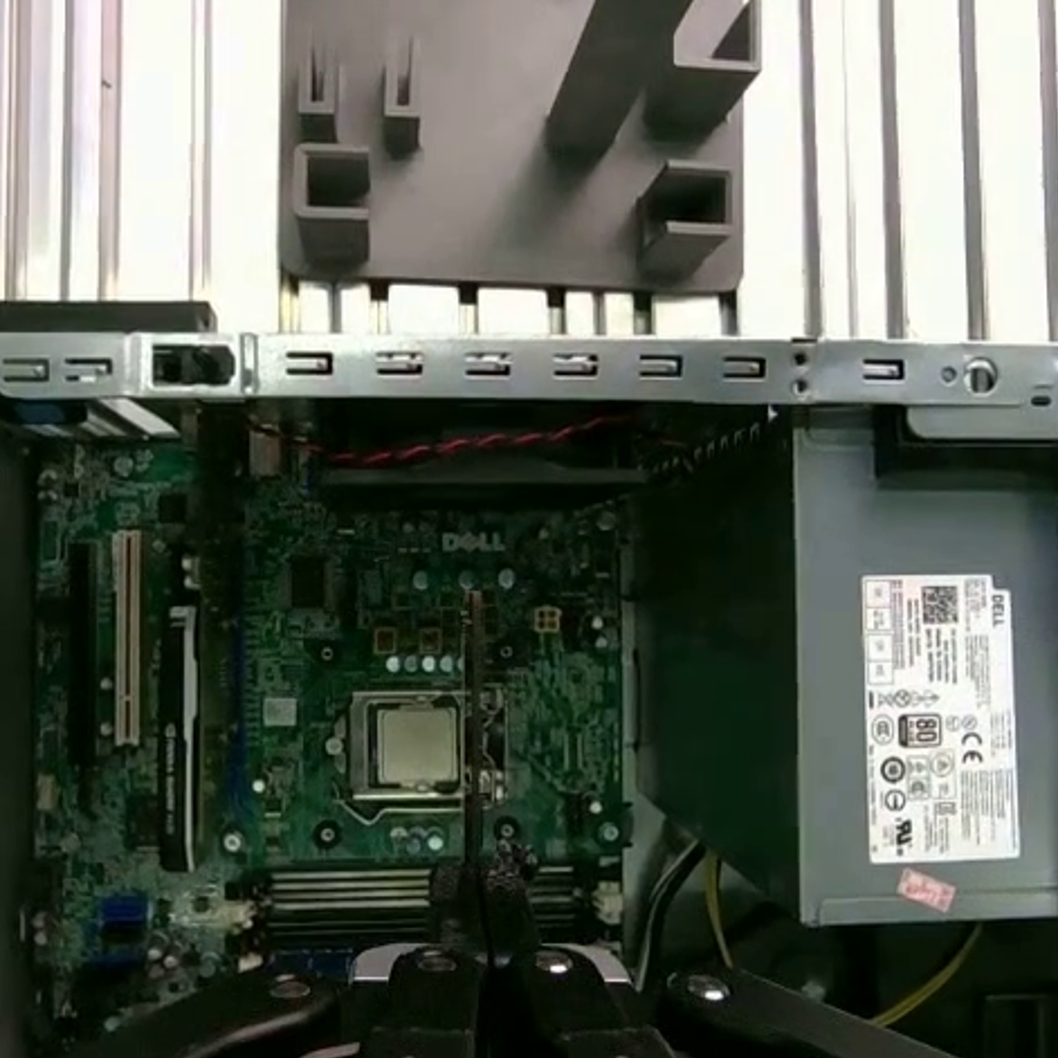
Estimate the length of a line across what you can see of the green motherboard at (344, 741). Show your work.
True size ≈ 24.3 cm
Opposite edges: (37, 741), (621, 741)
Apparent size = 621 − 37 = 584 px
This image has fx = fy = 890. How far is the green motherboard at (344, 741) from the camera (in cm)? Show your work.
Depth = focal length × true size / apparent size = 890 × 24.3 / 584 = 37.0 cm
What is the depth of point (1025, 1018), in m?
0.243
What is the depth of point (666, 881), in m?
0.372
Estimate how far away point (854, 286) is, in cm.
40.7
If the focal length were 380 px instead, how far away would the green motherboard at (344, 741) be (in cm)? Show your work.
Depth = focal length × true size / apparent size = 380 × 24.3 / 584 = 15.8 cm
